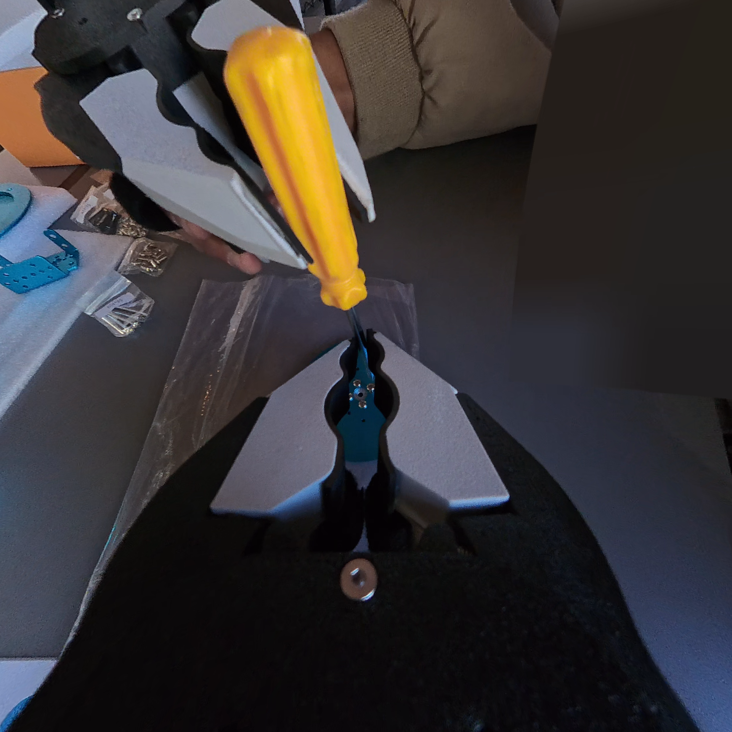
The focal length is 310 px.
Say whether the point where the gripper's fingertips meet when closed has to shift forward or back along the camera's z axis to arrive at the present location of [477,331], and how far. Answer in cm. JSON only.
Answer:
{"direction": "forward", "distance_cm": 5.0}

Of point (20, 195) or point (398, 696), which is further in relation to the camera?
point (20, 195)

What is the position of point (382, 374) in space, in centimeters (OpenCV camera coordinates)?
(0.6, 0.3, 10.6)

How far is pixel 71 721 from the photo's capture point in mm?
38

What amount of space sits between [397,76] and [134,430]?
31.2 centimetres

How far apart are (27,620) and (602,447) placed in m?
0.31

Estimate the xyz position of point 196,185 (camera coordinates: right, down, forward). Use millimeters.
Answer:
(-46, -49, 84)

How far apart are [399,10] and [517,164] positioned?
0.14 metres

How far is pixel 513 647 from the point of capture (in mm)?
43

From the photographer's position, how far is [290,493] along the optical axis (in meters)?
0.07

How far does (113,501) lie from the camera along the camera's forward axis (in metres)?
0.18

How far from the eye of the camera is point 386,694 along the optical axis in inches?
1.54

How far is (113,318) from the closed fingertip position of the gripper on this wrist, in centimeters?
21.9

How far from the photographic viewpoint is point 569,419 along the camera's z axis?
171 millimetres

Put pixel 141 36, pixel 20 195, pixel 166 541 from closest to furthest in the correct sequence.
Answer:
pixel 166 541
pixel 141 36
pixel 20 195

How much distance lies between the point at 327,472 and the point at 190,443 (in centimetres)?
15.7

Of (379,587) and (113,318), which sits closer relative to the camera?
(379,587)

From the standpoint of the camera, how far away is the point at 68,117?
4.03 inches

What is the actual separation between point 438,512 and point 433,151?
0.34 m

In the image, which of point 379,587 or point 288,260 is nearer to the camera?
point 379,587

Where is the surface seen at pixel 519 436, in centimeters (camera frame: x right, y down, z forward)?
(8.5, 3.9, 17.0)

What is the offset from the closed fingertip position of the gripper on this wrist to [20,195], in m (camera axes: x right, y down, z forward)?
(-0.345, -0.155, 0.153)

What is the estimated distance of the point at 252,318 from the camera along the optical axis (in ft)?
0.75

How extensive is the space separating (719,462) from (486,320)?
5.31 inches

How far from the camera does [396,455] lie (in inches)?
2.99

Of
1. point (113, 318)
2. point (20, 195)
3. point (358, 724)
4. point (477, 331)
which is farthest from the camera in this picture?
point (20, 195)

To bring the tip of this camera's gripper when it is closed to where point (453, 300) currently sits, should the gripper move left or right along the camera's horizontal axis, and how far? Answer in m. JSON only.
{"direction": "right", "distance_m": 0.062}
